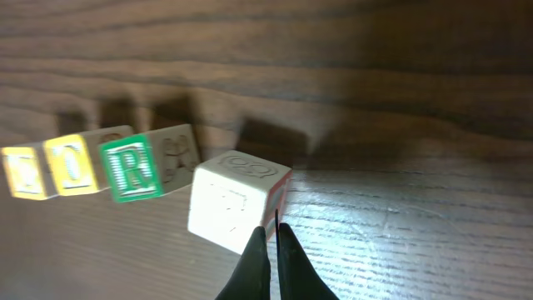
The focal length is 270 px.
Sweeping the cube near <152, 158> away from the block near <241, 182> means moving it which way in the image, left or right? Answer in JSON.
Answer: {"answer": "left"}
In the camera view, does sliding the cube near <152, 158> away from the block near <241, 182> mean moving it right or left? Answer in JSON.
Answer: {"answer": "left"}
